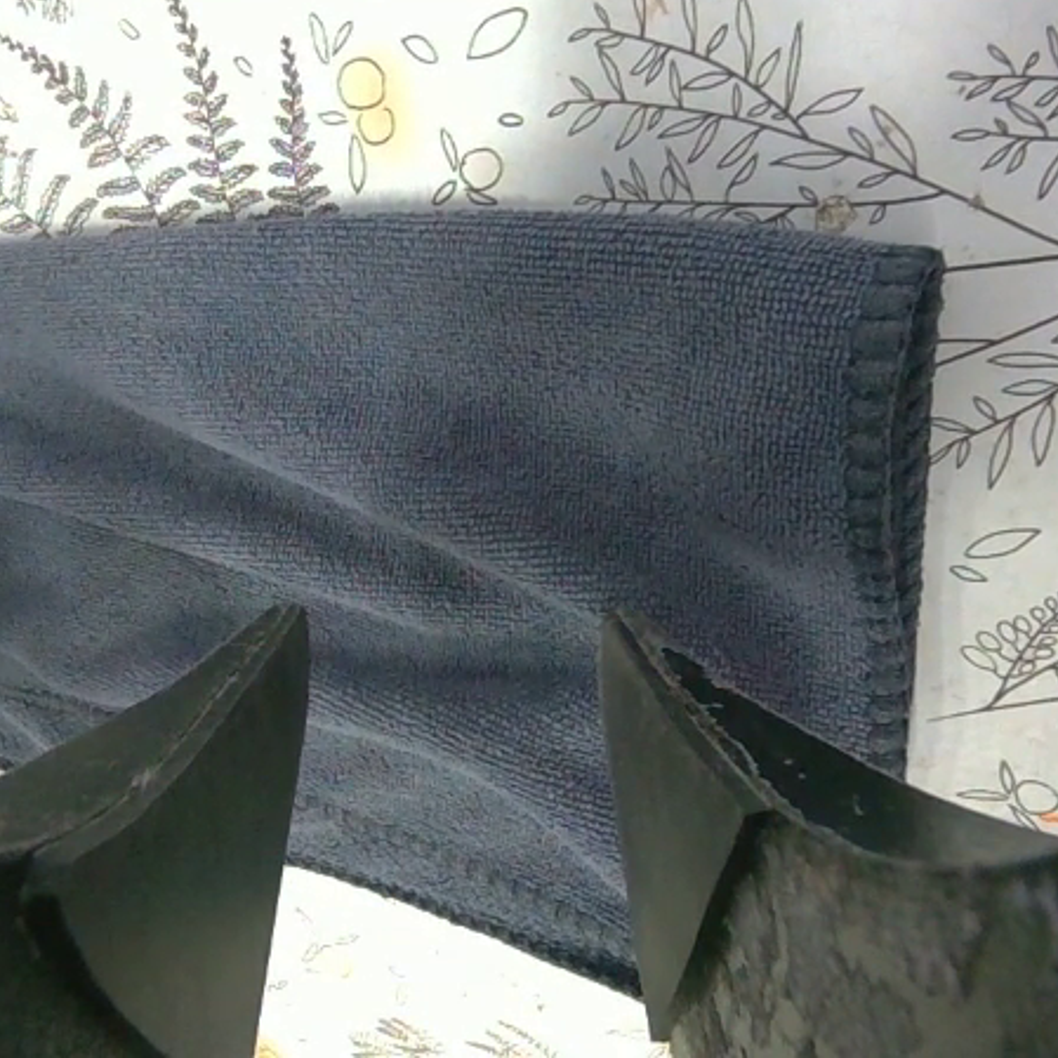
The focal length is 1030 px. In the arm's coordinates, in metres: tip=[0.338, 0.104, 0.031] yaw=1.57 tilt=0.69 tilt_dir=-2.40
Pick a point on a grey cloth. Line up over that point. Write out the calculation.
Grey cloth: pixel (472, 427)
Where the gripper would land: (538, 547)
Offset right in the picture ≈ -0.013 m
Offset up in the picture ≈ 0.019 m
Picture right, in the arm's axes = (cos(yaw), sin(yaw)) = (cos(1.57), sin(1.57)) = (0.001, 1.000)
Picture up, in the arm's axes = (-sin(yaw), cos(yaw)) = (-1.000, 0.001)
Move = offset right * picture right + offset up * picture up = -0.013 * (0.001, 1.000) + 0.019 * (-1.000, 0.001) = (-0.019, -0.013) m
New position = tip + move = (0.338, 0.104) + (-0.019, -0.013) = (0.319, 0.091) m
Length of the move = sqrt((-0.019)^2 + (-0.013)^2) = 0.023 m
Lined up already (within 0.02 m)? 0.023 >= 0.02, so no
